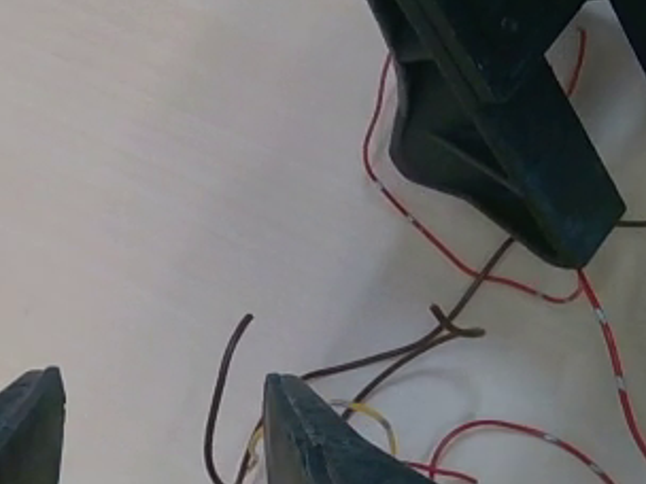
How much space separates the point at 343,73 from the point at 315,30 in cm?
2.1

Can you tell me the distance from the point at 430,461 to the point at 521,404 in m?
0.03

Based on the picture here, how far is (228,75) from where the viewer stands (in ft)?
0.99

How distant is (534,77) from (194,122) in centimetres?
14.8

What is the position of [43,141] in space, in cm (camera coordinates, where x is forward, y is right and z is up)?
(30.3, -10.4, 3.8)

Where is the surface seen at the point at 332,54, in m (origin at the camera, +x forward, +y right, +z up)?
(0.298, 0.002, 0.065)

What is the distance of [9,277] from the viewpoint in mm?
285

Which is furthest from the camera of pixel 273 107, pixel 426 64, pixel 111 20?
pixel 111 20

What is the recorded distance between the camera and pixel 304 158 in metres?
0.28

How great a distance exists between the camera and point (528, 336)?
0.836 ft

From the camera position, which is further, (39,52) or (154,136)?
(39,52)

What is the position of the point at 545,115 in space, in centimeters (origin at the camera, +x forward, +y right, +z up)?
(18.3, 4.5, 2.6)

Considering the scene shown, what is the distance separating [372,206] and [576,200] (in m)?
0.09

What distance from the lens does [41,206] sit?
0.29 m

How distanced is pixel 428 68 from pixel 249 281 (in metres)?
0.11

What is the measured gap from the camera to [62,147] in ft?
0.99

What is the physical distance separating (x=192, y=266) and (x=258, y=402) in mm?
52

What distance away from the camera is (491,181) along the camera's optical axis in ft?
0.73

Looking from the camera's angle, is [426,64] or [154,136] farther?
[154,136]

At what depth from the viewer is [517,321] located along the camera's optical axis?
10.11 inches

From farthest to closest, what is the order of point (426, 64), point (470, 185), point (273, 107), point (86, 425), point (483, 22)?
point (273, 107) > point (86, 425) > point (470, 185) > point (426, 64) > point (483, 22)

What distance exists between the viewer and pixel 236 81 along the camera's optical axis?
30.0cm

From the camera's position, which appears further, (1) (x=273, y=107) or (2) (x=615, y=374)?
(1) (x=273, y=107)
